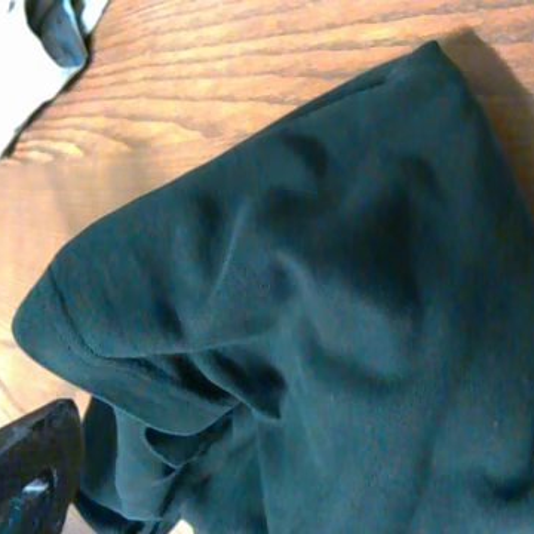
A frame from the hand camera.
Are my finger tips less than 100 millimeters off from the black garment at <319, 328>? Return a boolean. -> true
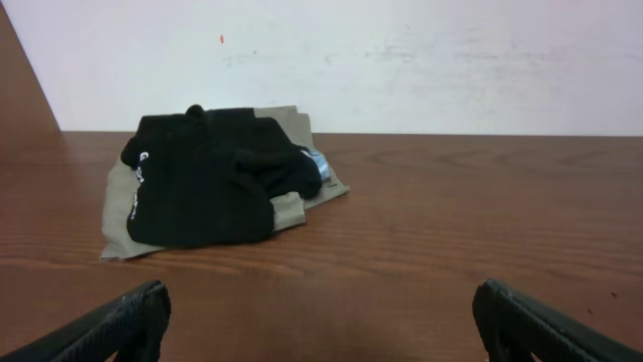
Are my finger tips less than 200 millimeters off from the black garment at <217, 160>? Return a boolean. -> false
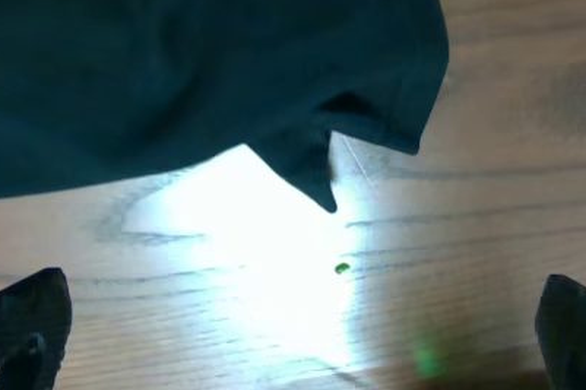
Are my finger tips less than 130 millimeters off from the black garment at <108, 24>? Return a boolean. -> false
